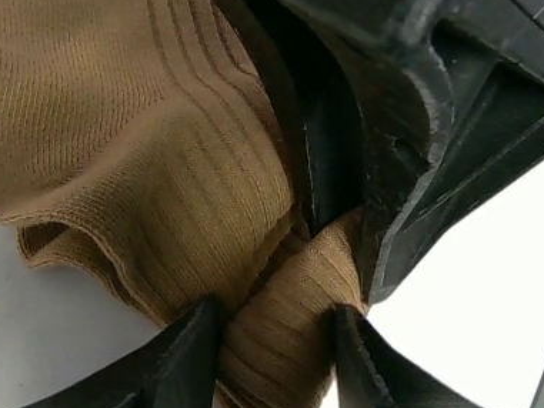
Q1. Would the spot at pixel <384, 43> be farther from the viewpoint than the spot at pixel <263, 390>? Return JSON.
A1. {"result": false}

Q2. Would the spot at pixel <321, 274> be farther from the viewpoint than the spot at pixel <420, 274>? Return JSON.
A2. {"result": false}

Q3. Camera-to-spot at pixel <441, 184> range? [cm] Return JSON.
A3. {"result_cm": 13.1}

